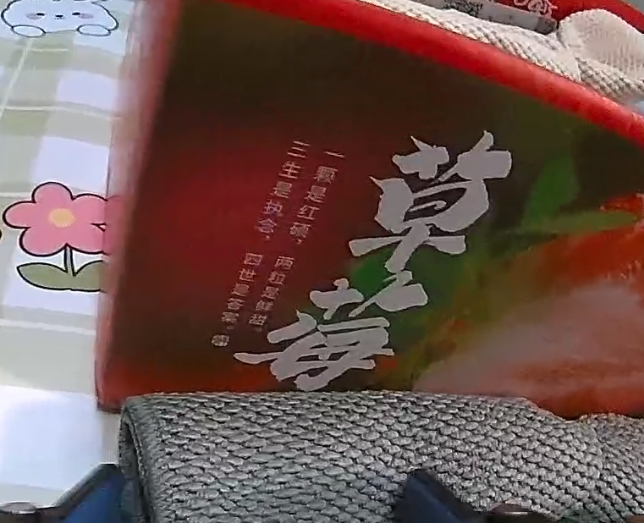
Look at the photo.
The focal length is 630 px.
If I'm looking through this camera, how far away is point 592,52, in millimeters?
About 311 millimeters
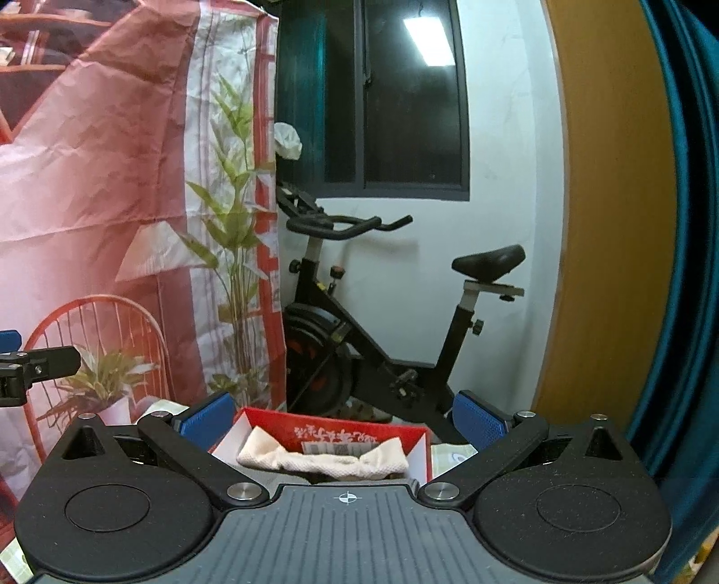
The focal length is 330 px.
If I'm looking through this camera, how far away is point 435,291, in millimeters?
About 1365 millimeters
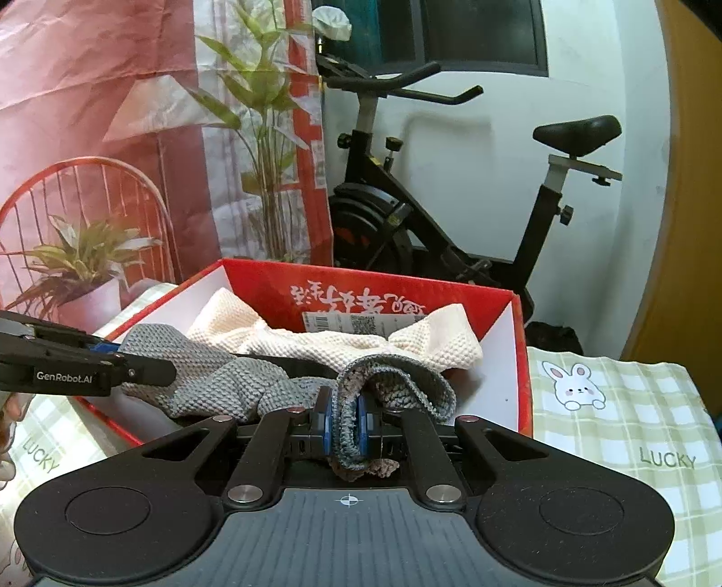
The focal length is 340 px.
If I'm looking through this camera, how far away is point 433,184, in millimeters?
About 1161 millimeters
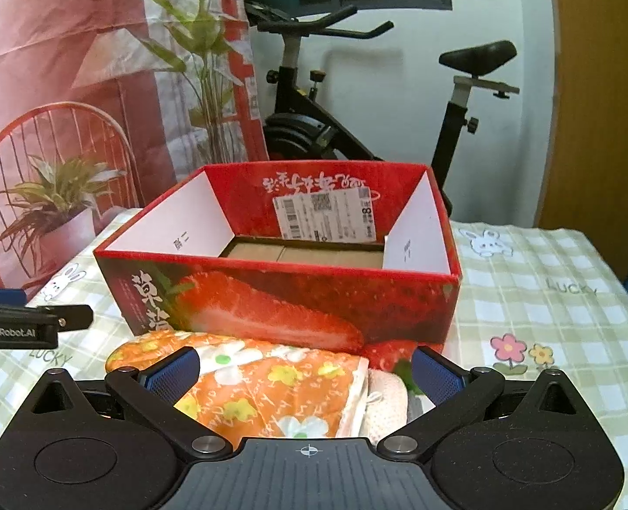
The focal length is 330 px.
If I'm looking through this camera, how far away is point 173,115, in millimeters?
About 745 millimeters
